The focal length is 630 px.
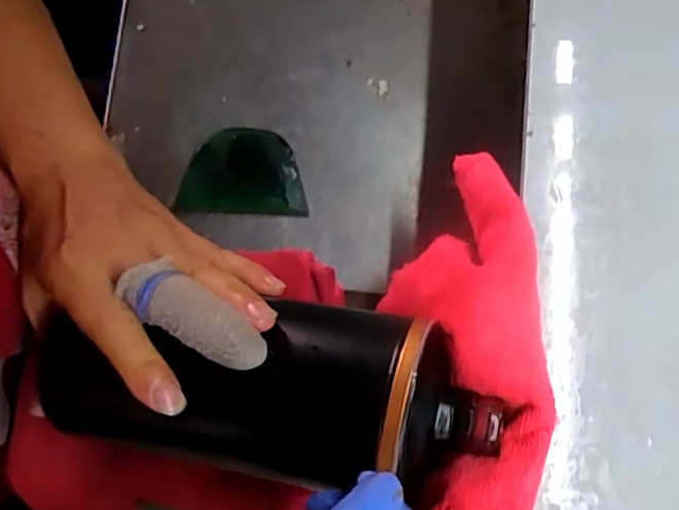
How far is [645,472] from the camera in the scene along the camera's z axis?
26.8cm

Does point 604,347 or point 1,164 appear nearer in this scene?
point 604,347

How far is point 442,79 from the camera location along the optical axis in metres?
0.432

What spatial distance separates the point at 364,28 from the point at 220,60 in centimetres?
10.1

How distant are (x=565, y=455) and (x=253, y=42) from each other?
323 millimetres

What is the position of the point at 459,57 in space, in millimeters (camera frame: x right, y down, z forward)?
(84, -138, 434)

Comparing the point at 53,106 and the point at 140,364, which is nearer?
the point at 140,364

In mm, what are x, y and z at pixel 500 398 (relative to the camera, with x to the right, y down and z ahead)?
(67, 60, 258)

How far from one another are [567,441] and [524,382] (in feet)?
0.147

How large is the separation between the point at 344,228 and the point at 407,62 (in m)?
0.125

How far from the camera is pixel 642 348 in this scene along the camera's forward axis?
278mm

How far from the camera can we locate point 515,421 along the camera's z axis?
25.8cm

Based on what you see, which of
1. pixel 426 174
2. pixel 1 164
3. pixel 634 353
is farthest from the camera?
pixel 426 174

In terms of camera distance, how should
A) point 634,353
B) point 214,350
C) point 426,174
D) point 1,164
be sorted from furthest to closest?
1. point 426,174
2. point 1,164
3. point 634,353
4. point 214,350

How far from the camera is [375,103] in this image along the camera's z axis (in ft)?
1.400

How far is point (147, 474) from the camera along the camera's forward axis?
34.5cm

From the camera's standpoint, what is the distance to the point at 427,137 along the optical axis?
16.68 inches

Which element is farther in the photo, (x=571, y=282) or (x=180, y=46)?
(x=180, y=46)

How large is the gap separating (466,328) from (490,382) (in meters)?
0.024

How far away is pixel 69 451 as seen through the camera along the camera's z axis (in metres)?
0.345

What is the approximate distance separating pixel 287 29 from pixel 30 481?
315 mm

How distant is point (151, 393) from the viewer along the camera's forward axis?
0.830 ft

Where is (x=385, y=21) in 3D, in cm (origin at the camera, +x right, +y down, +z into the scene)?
(3.2, -16.4, 43.8)
